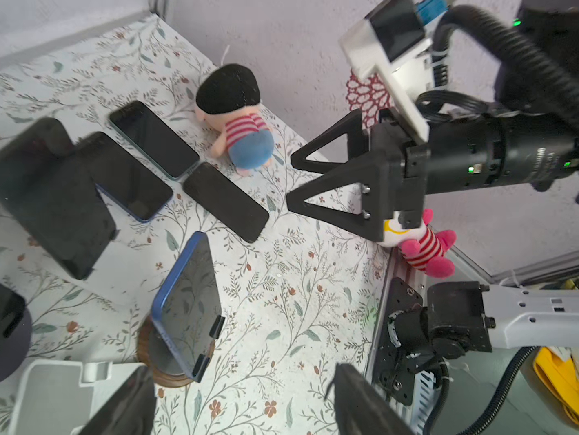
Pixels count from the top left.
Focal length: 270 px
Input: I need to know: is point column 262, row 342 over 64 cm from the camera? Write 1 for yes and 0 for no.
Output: 0
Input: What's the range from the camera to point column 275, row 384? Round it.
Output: 36 cm
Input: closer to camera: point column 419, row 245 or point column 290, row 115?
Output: Point column 419, row 245
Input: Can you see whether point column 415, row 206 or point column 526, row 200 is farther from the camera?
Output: Point column 526, row 200
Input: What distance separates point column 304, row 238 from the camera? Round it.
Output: 51 cm
